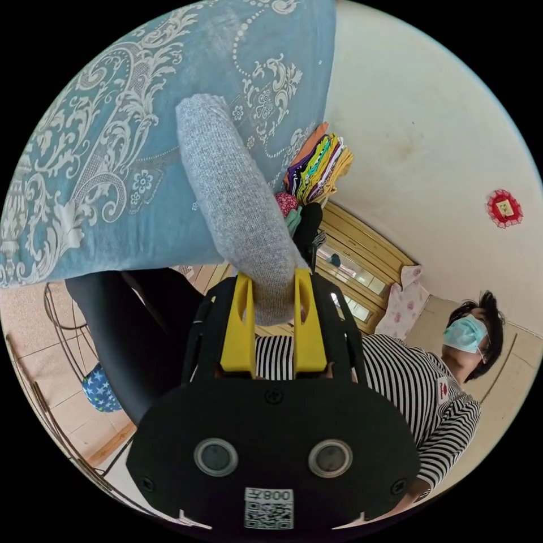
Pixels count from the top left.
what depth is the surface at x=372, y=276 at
197.8 cm.
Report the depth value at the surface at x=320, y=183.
81.5 cm.
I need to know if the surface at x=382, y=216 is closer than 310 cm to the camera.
Yes.
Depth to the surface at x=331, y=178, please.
81.6 cm.
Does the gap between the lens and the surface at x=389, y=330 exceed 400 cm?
No.
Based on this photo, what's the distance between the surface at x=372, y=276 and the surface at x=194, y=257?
221.6 cm.
